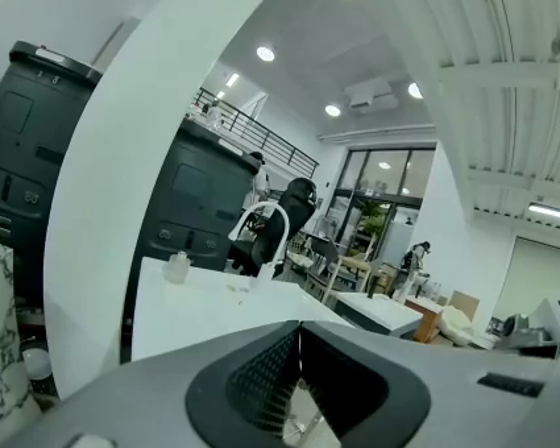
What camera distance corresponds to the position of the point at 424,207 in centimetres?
422.8

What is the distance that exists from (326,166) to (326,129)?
138.8cm

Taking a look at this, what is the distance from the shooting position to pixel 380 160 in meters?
5.844

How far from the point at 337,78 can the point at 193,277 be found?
5803 mm

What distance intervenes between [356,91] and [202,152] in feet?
18.341

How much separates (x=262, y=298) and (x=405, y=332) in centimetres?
96.1

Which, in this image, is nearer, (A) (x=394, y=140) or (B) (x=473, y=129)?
(B) (x=473, y=129)

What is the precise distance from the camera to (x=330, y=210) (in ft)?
21.824

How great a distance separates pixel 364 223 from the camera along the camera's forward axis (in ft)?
18.891

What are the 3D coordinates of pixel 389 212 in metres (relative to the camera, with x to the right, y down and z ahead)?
(3.193, -0.341, 5.289)

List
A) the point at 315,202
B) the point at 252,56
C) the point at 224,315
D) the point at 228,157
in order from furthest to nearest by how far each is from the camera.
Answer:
the point at 252,56 > the point at 315,202 > the point at 228,157 > the point at 224,315

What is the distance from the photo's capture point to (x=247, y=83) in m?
5.129

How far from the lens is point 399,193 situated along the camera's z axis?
517.1 centimetres

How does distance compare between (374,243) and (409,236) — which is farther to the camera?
(374,243)

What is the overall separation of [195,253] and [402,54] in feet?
6.702

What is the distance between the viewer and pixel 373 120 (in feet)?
17.627

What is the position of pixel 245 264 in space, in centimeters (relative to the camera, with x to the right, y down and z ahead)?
(-25.4, 29.4, 144.2)

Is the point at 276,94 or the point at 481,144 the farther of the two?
the point at 276,94

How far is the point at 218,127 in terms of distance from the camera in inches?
31.65

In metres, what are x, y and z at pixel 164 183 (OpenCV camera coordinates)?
(-0.475, -0.164, 0.761)

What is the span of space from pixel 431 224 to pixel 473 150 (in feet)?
8.583

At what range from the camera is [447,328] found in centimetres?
287.5

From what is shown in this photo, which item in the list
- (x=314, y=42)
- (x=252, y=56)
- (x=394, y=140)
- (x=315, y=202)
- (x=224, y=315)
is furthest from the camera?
(x=394, y=140)
